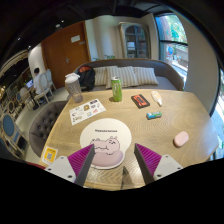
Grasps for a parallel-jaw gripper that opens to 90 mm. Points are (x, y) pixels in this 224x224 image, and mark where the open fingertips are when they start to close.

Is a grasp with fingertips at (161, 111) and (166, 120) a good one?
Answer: No

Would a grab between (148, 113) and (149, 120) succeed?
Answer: Yes

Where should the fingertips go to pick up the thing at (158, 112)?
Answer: [[151, 122], [152, 111]]

